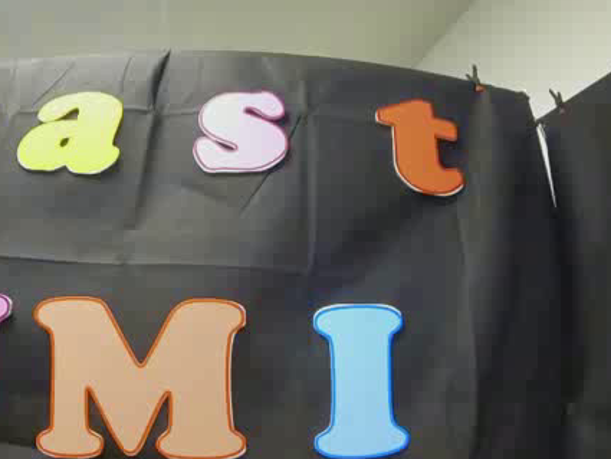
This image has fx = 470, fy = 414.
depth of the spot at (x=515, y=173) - 47.8 in.
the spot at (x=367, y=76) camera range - 52.1 in.
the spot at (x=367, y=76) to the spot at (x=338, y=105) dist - 7.6 in.
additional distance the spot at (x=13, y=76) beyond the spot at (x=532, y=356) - 8.6 in.
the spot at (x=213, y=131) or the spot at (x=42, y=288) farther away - The spot at (x=213, y=131).
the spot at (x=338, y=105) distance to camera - 48.2 in.
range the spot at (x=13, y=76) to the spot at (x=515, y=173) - 57.0 in.
